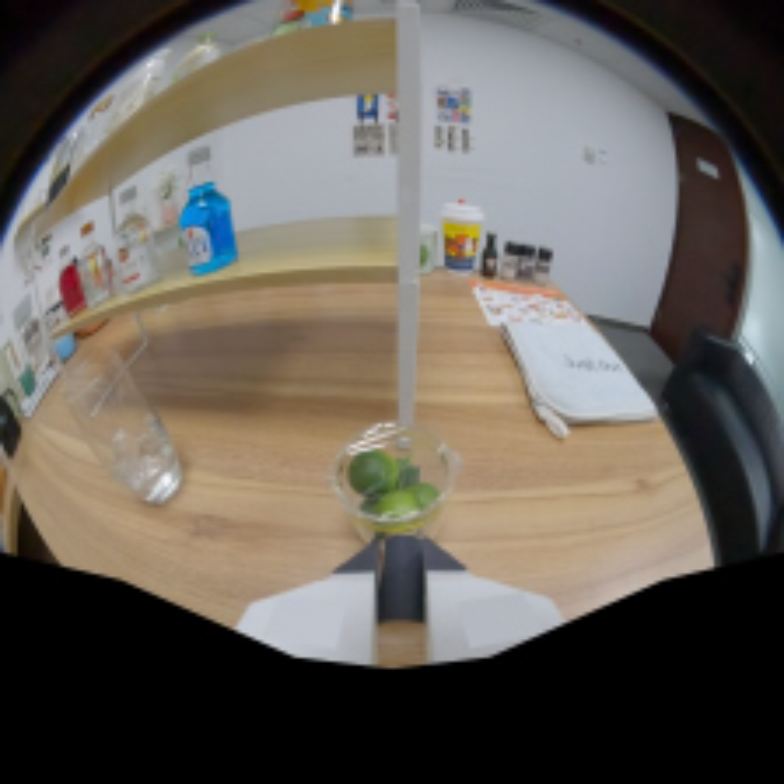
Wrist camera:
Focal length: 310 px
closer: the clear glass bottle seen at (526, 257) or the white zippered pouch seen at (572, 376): the white zippered pouch
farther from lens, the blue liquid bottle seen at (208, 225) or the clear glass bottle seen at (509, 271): the clear glass bottle
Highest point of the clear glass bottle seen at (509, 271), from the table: 6.8 cm
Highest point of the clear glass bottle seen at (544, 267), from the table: 6.8 cm
